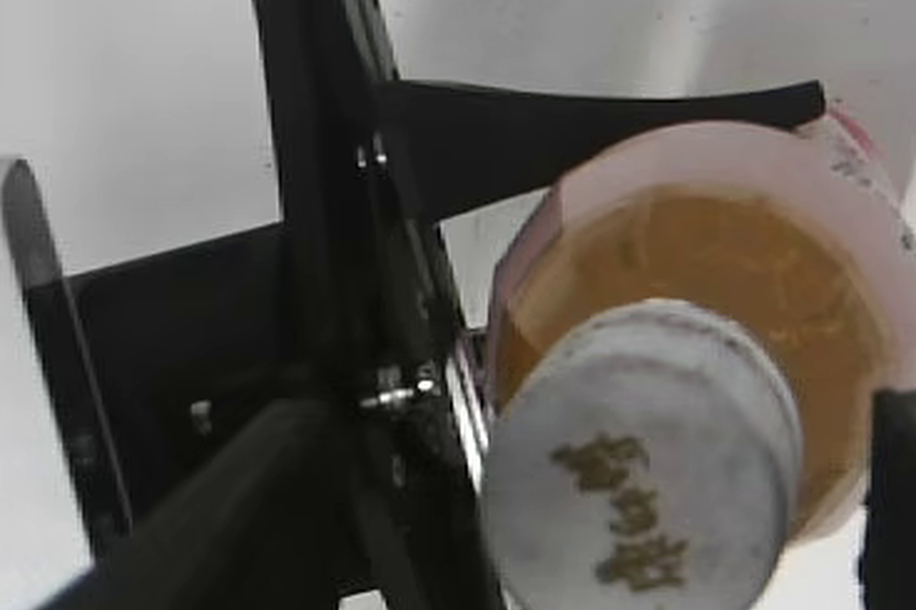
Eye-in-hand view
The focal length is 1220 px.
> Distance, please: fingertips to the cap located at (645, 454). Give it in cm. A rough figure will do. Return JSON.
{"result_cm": 2}
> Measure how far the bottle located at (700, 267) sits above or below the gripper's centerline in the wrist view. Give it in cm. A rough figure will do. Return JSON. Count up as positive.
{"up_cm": 1}
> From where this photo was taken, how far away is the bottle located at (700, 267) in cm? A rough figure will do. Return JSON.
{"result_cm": 14}
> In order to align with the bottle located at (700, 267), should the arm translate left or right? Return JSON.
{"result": "right"}
